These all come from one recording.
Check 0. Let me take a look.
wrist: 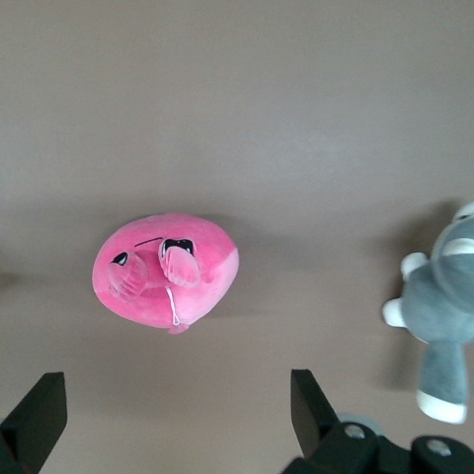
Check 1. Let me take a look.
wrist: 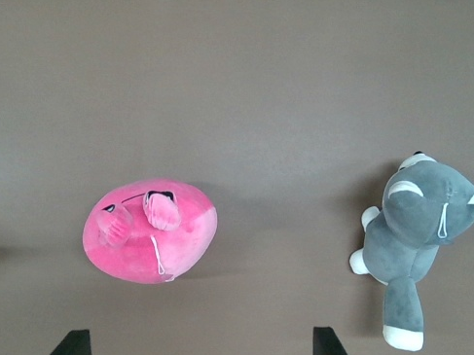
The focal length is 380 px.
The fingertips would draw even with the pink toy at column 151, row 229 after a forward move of 30 centimetres.
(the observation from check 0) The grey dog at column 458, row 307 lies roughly 42 centimetres from the fingertips.
